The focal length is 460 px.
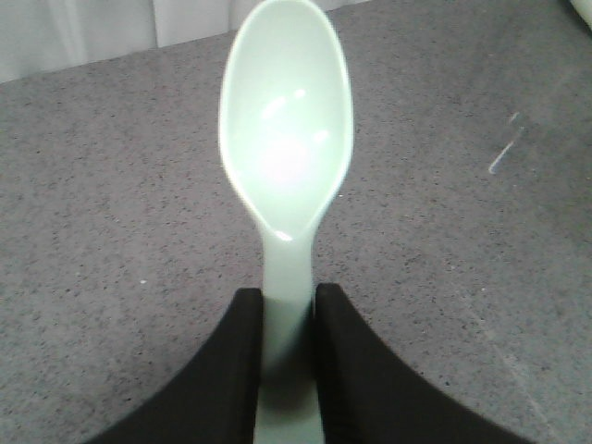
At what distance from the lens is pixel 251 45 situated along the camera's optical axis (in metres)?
0.14

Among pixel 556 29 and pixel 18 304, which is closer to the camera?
pixel 18 304

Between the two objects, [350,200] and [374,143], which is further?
[374,143]

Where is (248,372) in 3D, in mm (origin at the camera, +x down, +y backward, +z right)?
(30, -83, -6)

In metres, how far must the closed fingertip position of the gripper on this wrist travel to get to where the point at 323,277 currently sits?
0.33

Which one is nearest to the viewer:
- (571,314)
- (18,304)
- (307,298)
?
(307,298)

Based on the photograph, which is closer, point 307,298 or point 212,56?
point 307,298

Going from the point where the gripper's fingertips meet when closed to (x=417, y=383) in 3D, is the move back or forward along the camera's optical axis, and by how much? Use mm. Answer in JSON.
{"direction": "back", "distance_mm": 45}

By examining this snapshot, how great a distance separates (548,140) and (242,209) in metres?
0.40

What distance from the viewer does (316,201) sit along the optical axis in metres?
0.14

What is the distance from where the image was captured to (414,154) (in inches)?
21.53

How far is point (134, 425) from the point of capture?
0.208 ft

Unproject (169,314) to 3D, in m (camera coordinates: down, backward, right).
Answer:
(0.101, -0.414, -0.103)

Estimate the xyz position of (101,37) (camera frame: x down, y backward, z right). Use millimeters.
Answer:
(-192, -537, -213)

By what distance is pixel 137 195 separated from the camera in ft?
1.56

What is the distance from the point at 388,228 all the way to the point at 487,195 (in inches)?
5.16

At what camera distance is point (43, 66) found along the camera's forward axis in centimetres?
54.1

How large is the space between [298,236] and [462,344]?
0.37 m

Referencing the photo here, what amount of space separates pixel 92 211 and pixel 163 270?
99mm

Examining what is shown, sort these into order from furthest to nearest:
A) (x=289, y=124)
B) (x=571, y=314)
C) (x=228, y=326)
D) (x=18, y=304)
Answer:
(x=571, y=314) → (x=18, y=304) → (x=289, y=124) → (x=228, y=326)

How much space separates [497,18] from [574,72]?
0.14 metres

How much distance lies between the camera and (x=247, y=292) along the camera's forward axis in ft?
0.37

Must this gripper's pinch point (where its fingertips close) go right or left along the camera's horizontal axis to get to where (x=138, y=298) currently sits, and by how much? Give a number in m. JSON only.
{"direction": "left", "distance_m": 0.133}

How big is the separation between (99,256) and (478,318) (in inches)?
14.34

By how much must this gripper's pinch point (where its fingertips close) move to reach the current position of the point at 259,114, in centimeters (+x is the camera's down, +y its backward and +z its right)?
(-5.8, -2.4, -0.8)

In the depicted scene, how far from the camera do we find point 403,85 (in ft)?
2.01

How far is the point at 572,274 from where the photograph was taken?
47.9cm
